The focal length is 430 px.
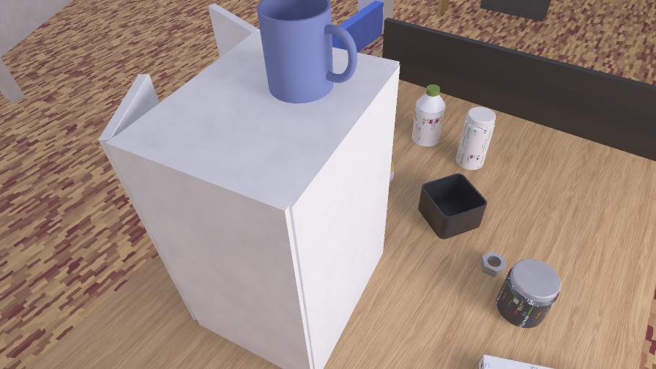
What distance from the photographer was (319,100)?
0.504 m

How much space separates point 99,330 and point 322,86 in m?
0.592

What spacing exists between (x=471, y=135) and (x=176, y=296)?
0.678m

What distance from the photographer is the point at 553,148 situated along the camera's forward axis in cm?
104.2

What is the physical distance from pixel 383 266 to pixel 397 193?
0.645ft

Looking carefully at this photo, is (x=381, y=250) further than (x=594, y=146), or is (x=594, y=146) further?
(x=594, y=146)

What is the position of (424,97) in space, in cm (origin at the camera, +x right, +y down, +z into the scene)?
(22.3, -20.2, 100.0)

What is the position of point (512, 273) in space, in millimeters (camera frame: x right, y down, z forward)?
(295, 142, 689)

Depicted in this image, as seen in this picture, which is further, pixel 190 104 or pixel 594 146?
pixel 594 146

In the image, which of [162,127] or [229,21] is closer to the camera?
[162,127]

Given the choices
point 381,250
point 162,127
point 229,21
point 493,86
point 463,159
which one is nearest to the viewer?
point 162,127

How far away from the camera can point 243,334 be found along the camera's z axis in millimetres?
674

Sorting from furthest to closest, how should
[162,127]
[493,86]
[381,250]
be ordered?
[493,86] > [381,250] > [162,127]

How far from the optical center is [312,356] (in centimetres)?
61.1

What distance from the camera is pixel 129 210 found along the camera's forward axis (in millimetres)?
2209

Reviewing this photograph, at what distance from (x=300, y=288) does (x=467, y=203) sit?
1.762 ft

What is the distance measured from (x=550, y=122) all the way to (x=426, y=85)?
368 millimetres

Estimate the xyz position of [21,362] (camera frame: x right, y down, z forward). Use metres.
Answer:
(-1.181, 0.687, 1.666)

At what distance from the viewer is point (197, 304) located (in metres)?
0.684

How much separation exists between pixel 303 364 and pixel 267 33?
0.458m

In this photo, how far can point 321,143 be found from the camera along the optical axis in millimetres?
449

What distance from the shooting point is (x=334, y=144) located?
1.467 ft

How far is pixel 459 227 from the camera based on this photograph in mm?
851
